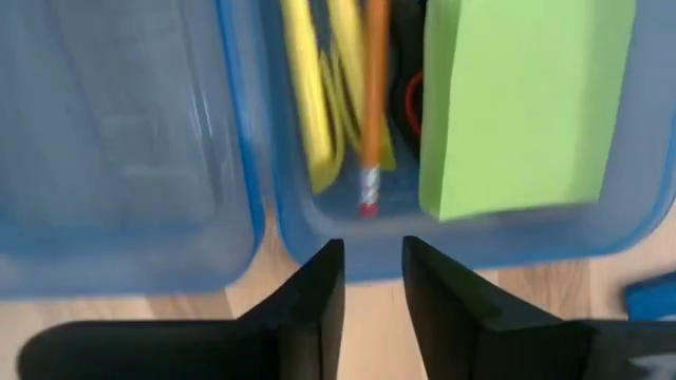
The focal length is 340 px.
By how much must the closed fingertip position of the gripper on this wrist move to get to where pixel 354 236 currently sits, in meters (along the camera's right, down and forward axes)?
(-0.004, 0.001, 0.046)

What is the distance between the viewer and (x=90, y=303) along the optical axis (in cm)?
16.1

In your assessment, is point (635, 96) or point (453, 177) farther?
point (635, 96)

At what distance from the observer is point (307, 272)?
0.259ft

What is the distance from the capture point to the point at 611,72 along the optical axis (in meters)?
0.119

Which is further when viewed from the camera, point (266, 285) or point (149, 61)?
point (266, 285)

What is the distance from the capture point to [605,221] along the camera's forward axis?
6.26 inches

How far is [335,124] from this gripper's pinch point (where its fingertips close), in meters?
0.056

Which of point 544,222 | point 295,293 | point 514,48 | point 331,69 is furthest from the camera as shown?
point 544,222

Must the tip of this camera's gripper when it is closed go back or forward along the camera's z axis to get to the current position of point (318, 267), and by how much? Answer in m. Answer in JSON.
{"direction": "back", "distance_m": 0.028}

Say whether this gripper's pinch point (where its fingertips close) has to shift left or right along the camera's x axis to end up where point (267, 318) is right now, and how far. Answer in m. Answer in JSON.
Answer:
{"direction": "left", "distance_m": 0.023}

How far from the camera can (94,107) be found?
140 mm

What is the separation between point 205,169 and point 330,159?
0.054 meters

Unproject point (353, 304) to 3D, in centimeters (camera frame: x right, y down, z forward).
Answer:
(0.6, 5.4, 16.6)

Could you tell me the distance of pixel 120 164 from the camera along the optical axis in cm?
14.6

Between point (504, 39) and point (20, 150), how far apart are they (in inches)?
7.61

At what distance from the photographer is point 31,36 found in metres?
0.133

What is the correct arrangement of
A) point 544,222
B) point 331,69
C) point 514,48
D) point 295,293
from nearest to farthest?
point 295,293 < point 514,48 < point 331,69 < point 544,222

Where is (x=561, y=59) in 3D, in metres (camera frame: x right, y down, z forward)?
(0.074, -0.045, 0.113)

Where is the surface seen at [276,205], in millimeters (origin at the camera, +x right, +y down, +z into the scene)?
(-29, 5, 151)

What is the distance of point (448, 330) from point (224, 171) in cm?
11.2

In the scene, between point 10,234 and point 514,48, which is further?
point 10,234

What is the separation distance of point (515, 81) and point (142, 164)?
0.489ft

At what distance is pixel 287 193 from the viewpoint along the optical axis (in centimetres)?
14.9

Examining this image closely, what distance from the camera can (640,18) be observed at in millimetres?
137

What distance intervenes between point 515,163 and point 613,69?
0.158 ft
